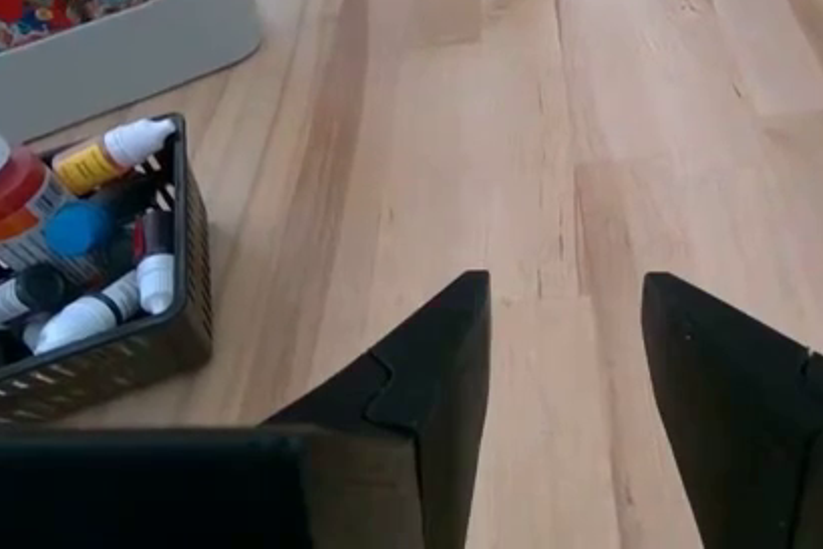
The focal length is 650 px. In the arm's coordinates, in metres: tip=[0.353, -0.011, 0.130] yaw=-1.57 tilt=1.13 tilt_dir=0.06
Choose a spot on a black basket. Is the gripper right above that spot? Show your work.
Black basket: pixel (69, 379)
Going straight down, the gripper lands: below the picture
Error right in the picture ≈ -0.182 m
Error up in the picture ≈ 0.051 m
Picture right, in the arm's axes = (cos(yaw), sin(yaw)) = (cos(-1.57), sin(-1.57)) = (0.001, -1.000)
Picture up, in the arm's axes = (-sin(yaw), cos(yaw)) = (1.000, 0.001)
Move = error right × picture right + error up × picture up = -0.182 × (0.001, -1.000) + 0.051 × (1.000, 0.001) = (0.051, 0.182) m
Target = tip + move = (0.353, -0.011) + (0.051, 0.182) = (0.404, 0.171) m
Length of the move = √(0.051² + 0.182²) = 0.189 m
Lined up (within 0.02 m)? 0.189 ≥ 0.02, so no
